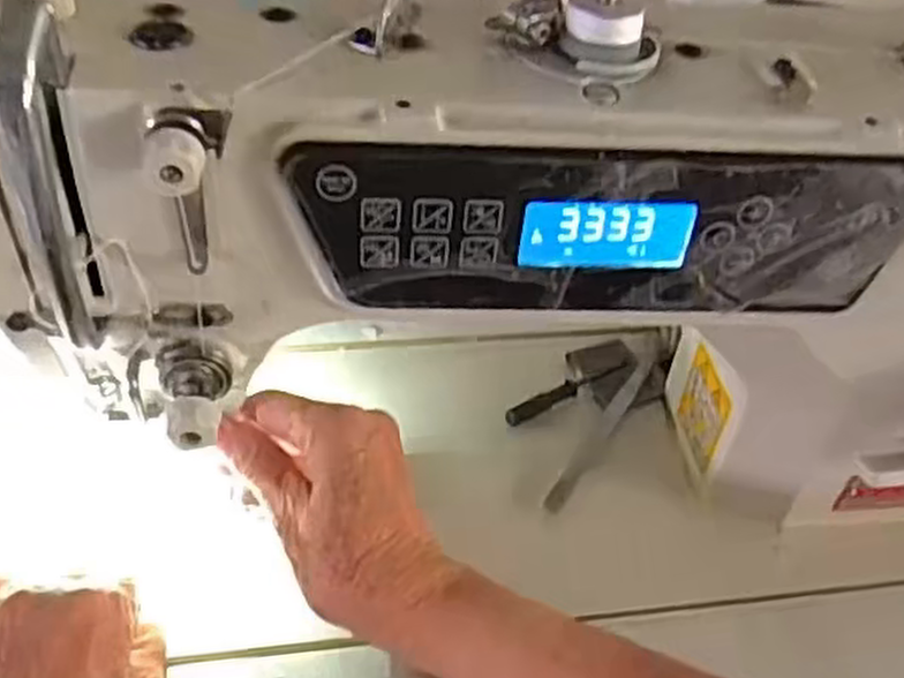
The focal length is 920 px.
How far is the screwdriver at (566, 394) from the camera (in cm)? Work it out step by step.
Edge pixels: (505, 415), (634, 367)
True span across the view: about 7.3 cm
Apparent span = sqrt((634 - 505)^2 + (415 - 367)^2) = 138 px
Distance = focal length * true span / apparent span = 920 * 7.3 / 138 = 48.7 cm
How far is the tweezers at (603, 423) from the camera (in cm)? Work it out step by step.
Edge pixels: (647, 333), (560, 510)
True span across the view: about 10.2 cm
Apparent span = sqrt((647 - 560)^2 + (510 - 333)^2) = 197 px
Distance = focal length * true span / apparent span = 920 * 10.2 / 197 = 47.6 cm
